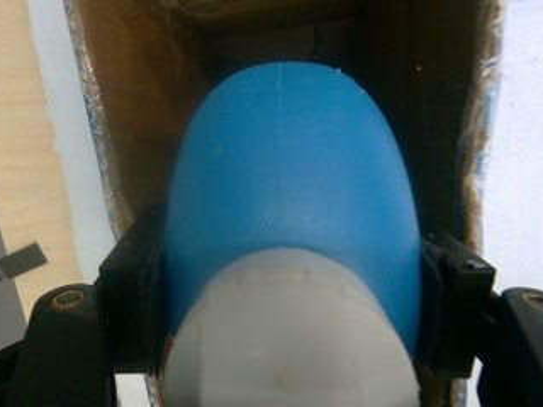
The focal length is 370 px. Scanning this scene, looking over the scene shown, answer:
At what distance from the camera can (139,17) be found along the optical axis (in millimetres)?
125

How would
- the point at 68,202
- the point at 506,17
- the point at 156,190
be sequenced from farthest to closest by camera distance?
the point at 68,202 > the point at 506,17 > the point at 156,190

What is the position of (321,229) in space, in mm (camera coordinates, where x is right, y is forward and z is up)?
(9, 70, -5)

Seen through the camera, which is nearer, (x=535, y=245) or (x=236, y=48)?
(x=236, y=48)

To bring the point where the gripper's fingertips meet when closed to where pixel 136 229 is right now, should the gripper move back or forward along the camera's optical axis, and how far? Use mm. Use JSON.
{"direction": "back", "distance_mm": 25}

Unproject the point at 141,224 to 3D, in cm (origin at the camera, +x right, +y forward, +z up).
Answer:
(-3.4, 9.4, -0.6)

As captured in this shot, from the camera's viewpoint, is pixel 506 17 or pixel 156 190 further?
pixel 506 17

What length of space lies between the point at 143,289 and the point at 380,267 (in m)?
0.046

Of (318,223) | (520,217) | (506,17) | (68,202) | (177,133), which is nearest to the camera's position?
(318,223)

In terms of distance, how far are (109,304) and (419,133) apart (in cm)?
10.8

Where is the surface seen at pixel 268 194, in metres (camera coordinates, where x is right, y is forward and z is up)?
(-0.001, 0.070, 0.002)

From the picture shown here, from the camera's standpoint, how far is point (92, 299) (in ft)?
0.216

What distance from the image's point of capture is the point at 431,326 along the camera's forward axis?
0.078m

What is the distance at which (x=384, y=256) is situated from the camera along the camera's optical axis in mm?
74

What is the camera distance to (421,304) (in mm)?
81

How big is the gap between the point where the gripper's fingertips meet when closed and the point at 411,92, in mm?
71

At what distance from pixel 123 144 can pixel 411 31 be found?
105 millimetres

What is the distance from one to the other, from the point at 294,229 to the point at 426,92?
7.9 centimetres

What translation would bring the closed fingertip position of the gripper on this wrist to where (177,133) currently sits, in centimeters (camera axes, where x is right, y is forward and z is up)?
(-4.0, 4.0, 3.8)

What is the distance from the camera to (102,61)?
0.100 meters

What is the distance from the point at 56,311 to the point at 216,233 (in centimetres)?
3.1

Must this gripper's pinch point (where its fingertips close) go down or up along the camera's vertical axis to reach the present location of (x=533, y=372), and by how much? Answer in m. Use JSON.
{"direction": "down", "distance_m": 0.017}

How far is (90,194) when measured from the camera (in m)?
0.285

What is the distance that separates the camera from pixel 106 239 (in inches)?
11.62

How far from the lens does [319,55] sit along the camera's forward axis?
0.800 ft

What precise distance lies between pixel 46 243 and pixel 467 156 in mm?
329

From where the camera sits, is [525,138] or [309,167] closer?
[309,167]
